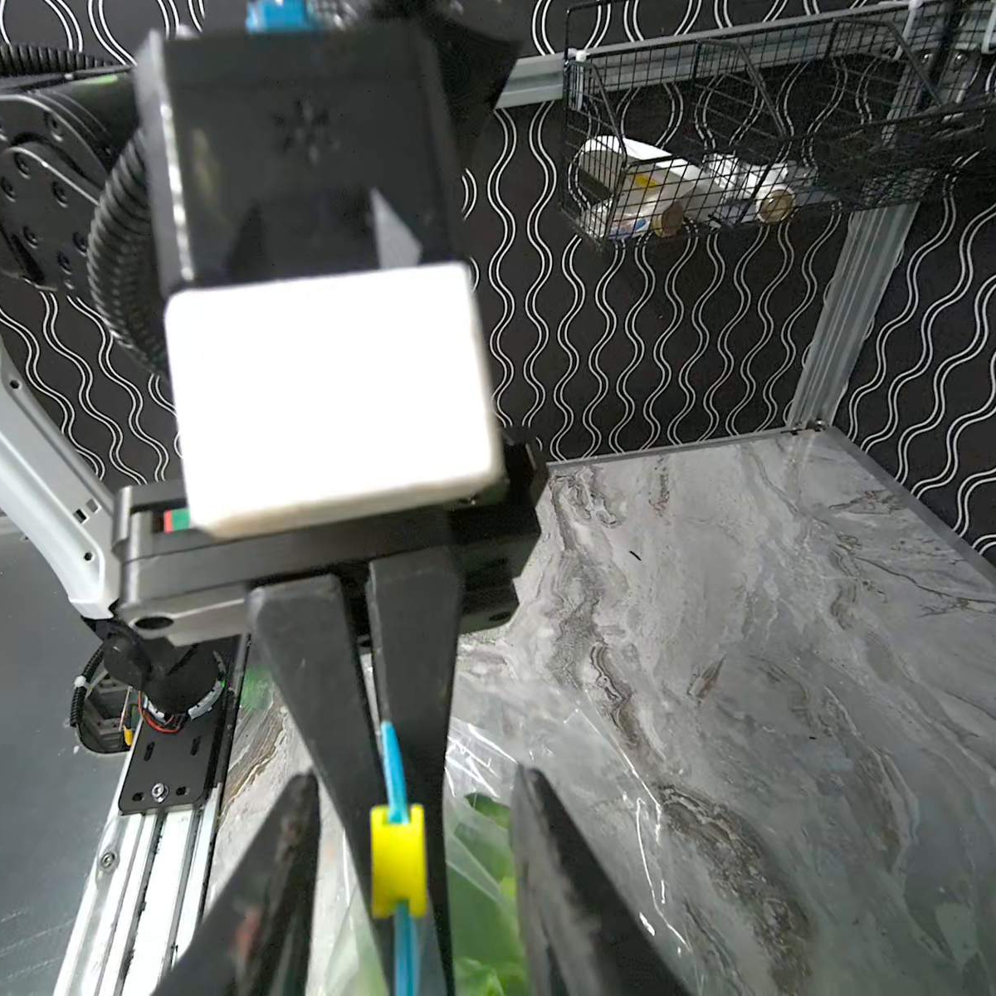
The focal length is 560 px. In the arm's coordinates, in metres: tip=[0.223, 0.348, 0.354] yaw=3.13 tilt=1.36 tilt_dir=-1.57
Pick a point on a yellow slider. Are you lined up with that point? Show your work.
Yellow slider: at (399, 857)
Spot straight below the gripper: (424, 807)
Offset right in the picture ≈ -0.005 m
Offset up in the picture ≈ -0.005 m
Picture right, in the arm's axes = (cos(yaw), sin(yaw)) = (cos(3.13), sin(3.13)) = (-1.000, 0.012)
Picture up, in the arm's axes = (-sin(yaw), cos(yaw)) = (-0.012, -1.000)
Move = offset right · picture right + offset up · picture up = -0.005 · (-1.000, 0.012) + (-0.005) · (-0.012, -1.000) = (0.005, 0.005) m
Goal = tip + move = (0.223, 0.348) + (0.005, 0.005) = (0.228, 0.353) m
Length of the move = √(0.005² + 0.005²) = 0.007 m
Lined up (within 0.02 m)? 0.007 < 0.02, so yes
